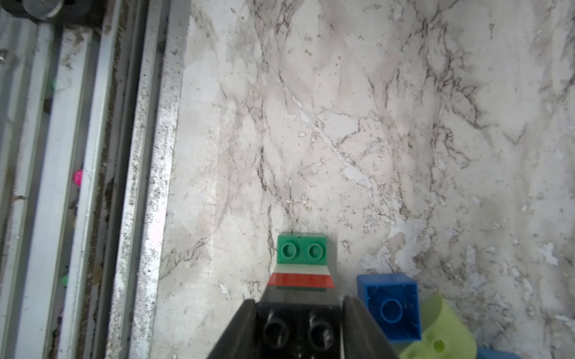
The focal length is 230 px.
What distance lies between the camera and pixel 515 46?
0.166 metres

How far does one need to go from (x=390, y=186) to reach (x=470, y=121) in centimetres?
7.4

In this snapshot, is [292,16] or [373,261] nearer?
[373,261]

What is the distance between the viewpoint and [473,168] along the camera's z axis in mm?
160

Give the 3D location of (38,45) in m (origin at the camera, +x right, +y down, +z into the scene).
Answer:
(-0.191, -0.096, 0.184)

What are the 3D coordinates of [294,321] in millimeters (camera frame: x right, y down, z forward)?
(3, 50, 84)

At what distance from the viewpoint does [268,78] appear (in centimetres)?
17.5

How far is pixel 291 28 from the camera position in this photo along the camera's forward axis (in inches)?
7.02

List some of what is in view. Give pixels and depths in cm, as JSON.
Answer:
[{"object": "aluminium rail", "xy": [75, 158], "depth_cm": 17.7}]

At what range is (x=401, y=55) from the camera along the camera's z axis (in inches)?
6.73

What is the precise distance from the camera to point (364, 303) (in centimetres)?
13.6

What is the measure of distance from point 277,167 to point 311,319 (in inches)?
4.05

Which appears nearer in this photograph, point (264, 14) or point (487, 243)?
point (487, 243)

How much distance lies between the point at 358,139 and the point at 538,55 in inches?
5.83

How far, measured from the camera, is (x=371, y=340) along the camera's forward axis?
2.66 inches

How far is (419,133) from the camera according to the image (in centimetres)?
16.4

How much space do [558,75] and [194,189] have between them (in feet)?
0.922
